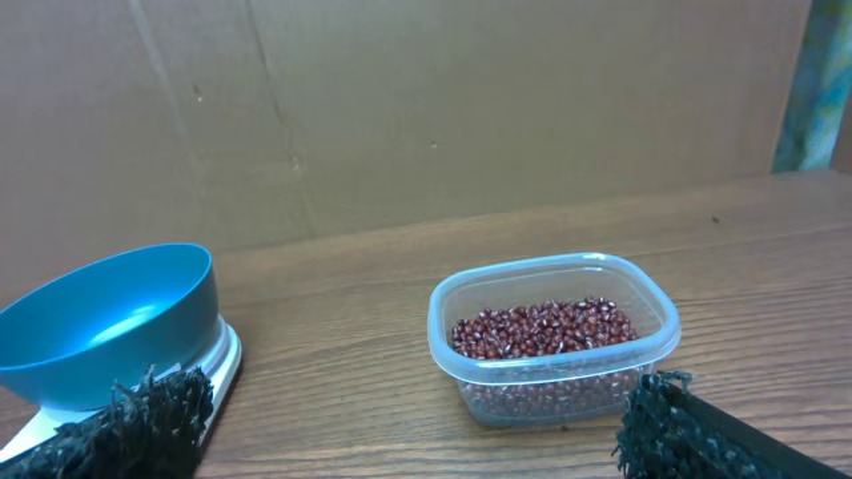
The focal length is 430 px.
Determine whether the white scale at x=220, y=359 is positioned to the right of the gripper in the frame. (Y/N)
N.
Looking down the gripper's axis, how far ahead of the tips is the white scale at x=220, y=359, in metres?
0.220 m or so.
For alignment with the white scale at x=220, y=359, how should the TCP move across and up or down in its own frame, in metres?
It's 0.175 m to the left and 0.179 m down.
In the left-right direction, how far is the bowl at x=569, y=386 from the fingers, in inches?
I'd say 3.5 in to the right.
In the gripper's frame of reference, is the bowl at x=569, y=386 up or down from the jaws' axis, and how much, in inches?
The TCP, moving up or down in gripper coordinates to center on the bowl at x=569, y=386, needs to go 4.8 in down.
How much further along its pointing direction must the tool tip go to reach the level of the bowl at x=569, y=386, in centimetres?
Roughly 13.0 cm.
